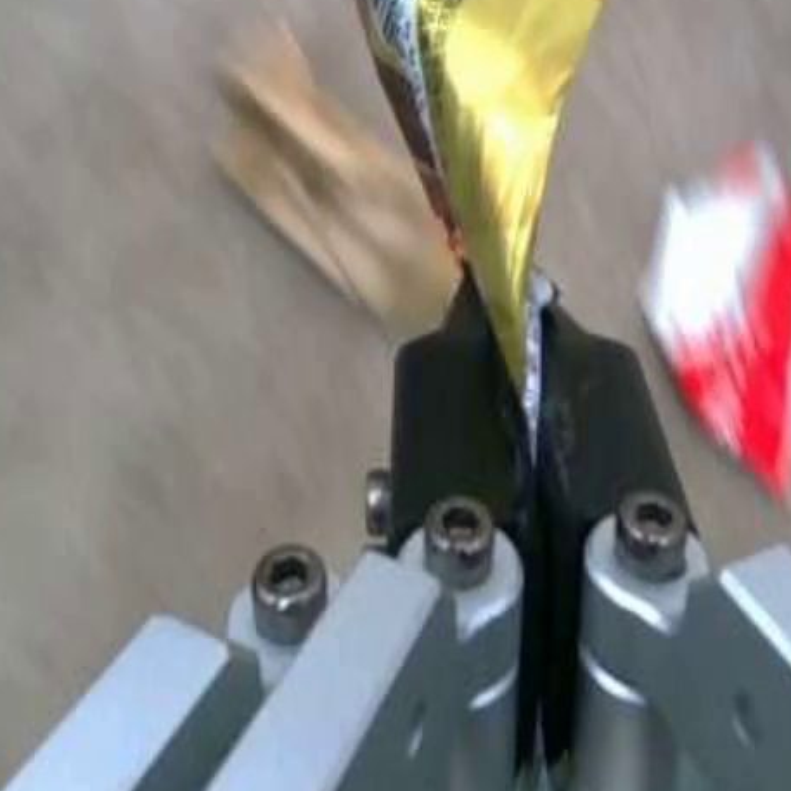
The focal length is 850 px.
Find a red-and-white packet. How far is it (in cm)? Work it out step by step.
Pixel: (731, 291)
Opposite edges: (732, 154), (732, 452)
Apparent span = 452 − 154 = 298 px
Real span ≈ 19.0 cm
Depth = focal length × real span / apparent span = 850 × 19.0 / 298 = 54.2 cm
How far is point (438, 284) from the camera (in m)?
0.48
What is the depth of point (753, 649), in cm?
7.4
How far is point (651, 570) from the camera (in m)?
0.09
